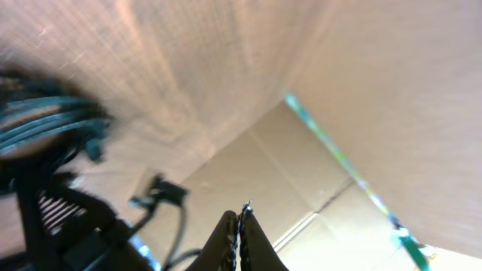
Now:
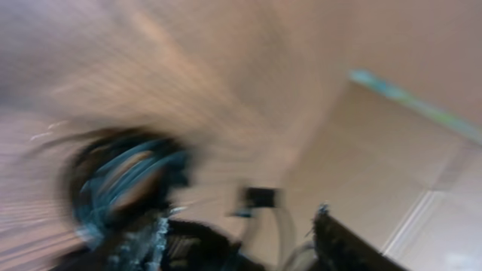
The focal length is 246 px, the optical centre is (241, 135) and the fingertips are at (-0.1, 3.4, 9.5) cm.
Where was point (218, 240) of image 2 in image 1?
[107, 217]
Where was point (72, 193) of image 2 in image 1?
out of view
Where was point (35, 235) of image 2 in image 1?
out of view
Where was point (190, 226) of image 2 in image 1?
[83, 197]
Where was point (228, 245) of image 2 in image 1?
[115, 226]
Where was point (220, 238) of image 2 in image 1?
[110, 215]
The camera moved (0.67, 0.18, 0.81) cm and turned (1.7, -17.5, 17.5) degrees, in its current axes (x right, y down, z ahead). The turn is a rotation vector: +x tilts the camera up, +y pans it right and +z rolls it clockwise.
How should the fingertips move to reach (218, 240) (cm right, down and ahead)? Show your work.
In image 1: (107, 217)
Lens distortion: small
With the camera's turn undone = (107, 217) rotated by (-1.7, 17.5, -17.5) degrees = (219, 240)
Disparity in x = 219 - 218 = 1 px, too small to triangulate
Depth by eye ≈ 22.4 cm
Right of the camera = (x - centre x) · depth / focal length = (218 - 241) · 22.4 / 246 = -2.1 cm
Down from the camera = (y - centre y) · depth / focal length = (240 - 135) · 22.4 / 246 = 9.6 cm
From the fingertips = (right, down, depth) - fingertips = (-2.1, 9.6, 22.4) - (-0.1, 3.4, 9.5) = (-2.0, 6.2, 12.9) cm
Would closing now pinch that exact spot? no
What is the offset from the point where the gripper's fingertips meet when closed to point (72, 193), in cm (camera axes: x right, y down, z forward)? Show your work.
In image 1: out of view, so can't triangulate
Depth by eye ≈ 18.0 cm
Right of the camera ≈ -12.6 cm
Down from the camera ≈ 4.3 cm
From the fingertips = (right, down, depth) - fingertips = (-12.6, 4.3, 18.0) - (-0.1, 3.4, 9.5) = (-12.5, 0.9, 8.5) cm
Would closing now pinch that exact spot? no
